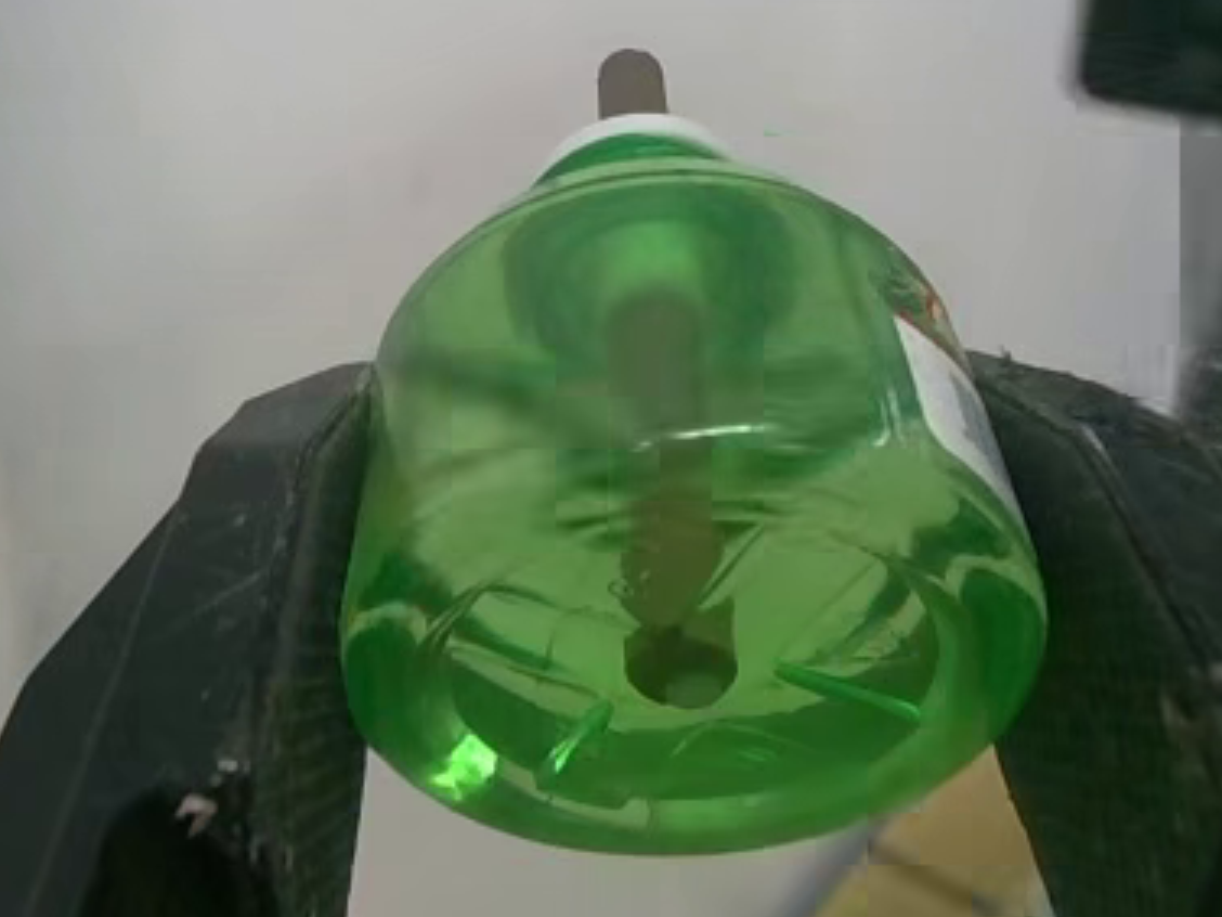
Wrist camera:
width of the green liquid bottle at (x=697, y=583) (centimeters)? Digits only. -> 3.9
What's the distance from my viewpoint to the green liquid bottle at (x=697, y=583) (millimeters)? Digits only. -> 75
